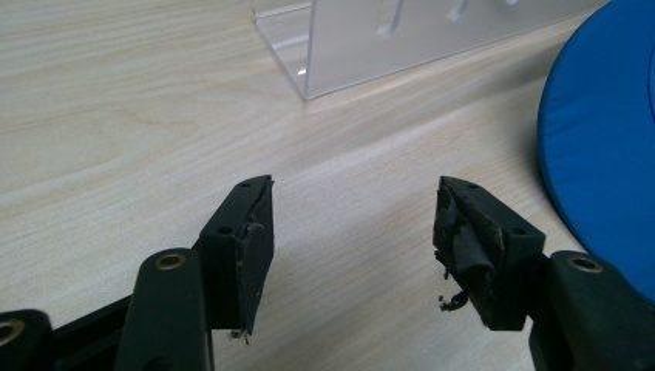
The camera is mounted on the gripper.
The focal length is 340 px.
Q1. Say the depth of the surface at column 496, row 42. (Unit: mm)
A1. 196 mm, roughly.

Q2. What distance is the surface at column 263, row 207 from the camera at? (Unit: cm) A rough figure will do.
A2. Its depth is about 9 cm.

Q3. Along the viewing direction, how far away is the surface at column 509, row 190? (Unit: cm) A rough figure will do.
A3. 15 cm, roughly.

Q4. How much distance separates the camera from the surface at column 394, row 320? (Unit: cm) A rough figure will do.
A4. The camera is 11 cm from the surface at column 394, row 320.

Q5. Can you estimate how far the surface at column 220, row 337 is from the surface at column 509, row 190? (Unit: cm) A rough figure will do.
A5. Roughly 13 cm.

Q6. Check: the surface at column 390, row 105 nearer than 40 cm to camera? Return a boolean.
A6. true

